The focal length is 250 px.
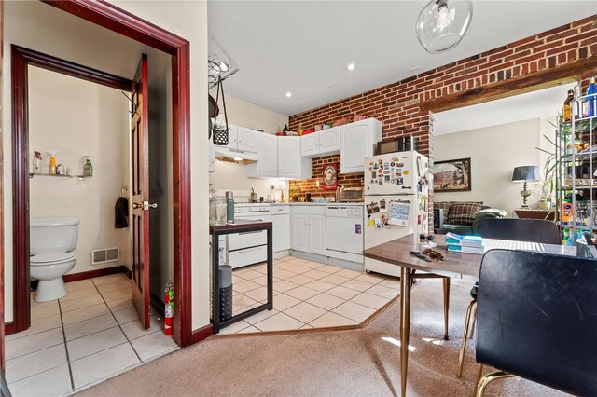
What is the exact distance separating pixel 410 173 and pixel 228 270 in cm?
223

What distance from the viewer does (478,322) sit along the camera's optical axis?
848mm

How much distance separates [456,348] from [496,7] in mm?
2800

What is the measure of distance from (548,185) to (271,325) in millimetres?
5720

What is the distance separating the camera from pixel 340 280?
3020mm

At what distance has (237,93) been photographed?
398 cm

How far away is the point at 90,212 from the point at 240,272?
1.96 meters

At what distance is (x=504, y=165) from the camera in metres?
5.50

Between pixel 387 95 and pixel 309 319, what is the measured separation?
3.23 meters

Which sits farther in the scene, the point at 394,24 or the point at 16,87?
the point at 394,24

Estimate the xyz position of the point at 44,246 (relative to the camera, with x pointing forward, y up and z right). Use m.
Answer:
(2.45, -0.47, -2.49)

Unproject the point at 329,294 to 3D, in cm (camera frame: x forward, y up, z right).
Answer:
(257, -99, 32)

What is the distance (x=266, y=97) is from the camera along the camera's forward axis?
161 inches

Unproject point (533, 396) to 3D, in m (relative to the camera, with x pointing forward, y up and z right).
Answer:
(1.24, -0.99, 1.17)

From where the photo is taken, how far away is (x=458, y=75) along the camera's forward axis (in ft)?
10.0

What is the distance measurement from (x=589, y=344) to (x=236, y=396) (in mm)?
1369

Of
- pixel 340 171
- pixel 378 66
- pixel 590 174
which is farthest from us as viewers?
pixel 340 171

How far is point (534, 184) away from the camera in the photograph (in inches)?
201

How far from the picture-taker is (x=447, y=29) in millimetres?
1398

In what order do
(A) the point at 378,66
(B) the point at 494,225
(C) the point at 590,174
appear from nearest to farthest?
1. (B) the point at 494,225
2. (C) the point at 590,174
3. (A) the point at 378,66

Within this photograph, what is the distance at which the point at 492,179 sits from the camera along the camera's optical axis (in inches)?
223

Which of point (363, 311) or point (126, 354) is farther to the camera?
point (363, 311)
